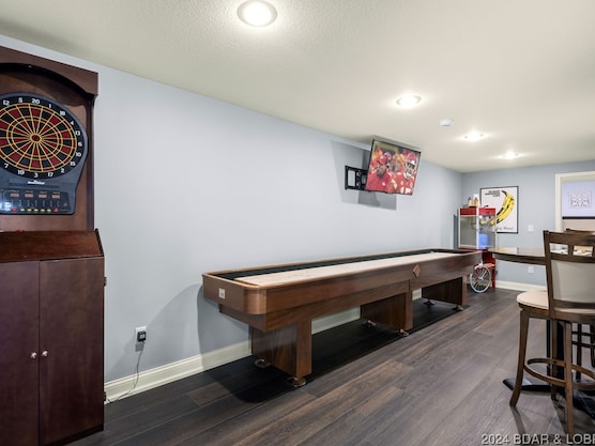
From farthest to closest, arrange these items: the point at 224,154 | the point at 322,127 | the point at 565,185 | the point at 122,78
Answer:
1. the point at 565,185
2. the point at 322,127
3. the point at 224,154
4. the point at 122,78

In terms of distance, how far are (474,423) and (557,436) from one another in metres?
0.42

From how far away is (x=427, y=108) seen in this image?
2.98 m

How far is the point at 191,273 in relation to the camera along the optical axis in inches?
103

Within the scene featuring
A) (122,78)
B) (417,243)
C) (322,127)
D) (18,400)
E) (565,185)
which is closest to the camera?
(18,400)

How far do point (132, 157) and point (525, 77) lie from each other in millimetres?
2961

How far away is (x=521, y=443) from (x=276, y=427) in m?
1.41

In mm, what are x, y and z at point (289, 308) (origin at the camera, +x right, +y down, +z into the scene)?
(-61, 630, 2291)

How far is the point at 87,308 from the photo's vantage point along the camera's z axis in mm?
1780

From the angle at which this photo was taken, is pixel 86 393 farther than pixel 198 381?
No

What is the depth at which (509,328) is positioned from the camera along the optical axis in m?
3.68

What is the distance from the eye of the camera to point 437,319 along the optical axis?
4.06 meters

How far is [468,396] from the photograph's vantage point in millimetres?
2272

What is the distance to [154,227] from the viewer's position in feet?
7.87

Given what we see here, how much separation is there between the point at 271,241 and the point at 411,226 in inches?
114

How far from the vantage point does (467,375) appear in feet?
8.44

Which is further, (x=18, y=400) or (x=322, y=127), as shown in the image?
(x=322, y=127)

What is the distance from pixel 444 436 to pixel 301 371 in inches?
40.1

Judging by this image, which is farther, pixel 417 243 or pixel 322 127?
pixel 417 243

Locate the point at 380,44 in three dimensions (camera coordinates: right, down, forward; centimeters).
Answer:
(50, -108, 190)

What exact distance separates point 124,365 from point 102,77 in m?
2.07

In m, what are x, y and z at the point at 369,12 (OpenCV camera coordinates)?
(0.37, -1.08, 1.61)

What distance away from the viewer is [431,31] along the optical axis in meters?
1.77
